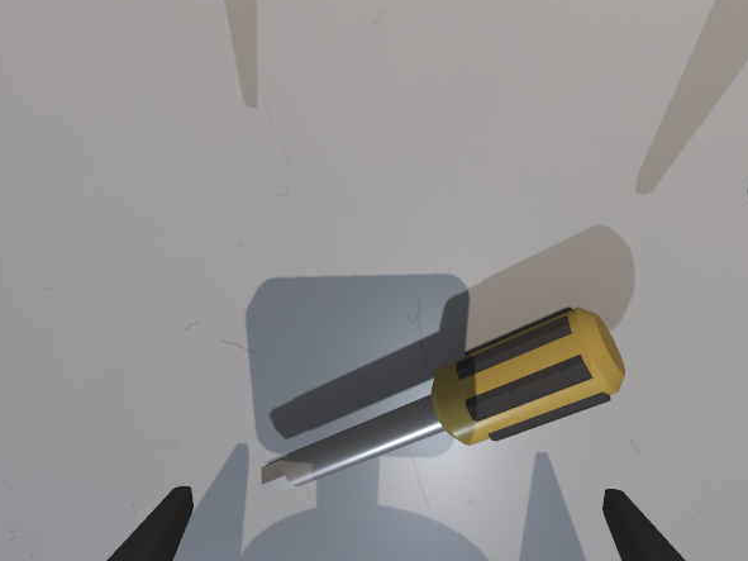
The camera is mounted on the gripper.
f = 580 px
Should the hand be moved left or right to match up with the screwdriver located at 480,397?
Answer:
Right.
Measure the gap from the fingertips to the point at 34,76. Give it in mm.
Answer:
Approximately 124 mm.
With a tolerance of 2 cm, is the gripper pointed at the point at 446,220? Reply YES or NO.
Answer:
NO.
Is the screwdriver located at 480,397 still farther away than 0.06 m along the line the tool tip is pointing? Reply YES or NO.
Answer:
NO.
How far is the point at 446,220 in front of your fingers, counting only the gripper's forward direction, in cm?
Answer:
Approximately 4.2 cm.
